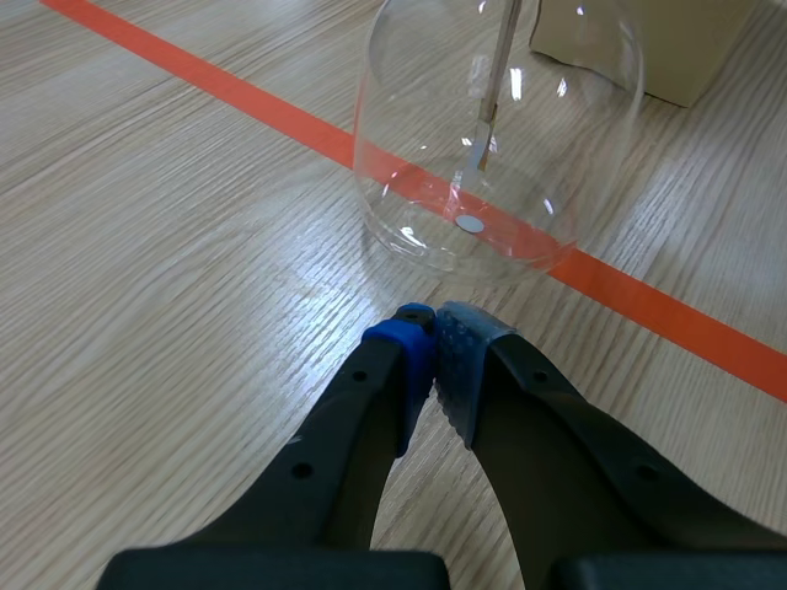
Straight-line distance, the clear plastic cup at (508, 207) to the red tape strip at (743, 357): 10.6 centimetres.
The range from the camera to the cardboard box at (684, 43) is 24.1 centimetres.
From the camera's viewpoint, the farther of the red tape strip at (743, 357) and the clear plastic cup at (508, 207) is the clear plastic cup.
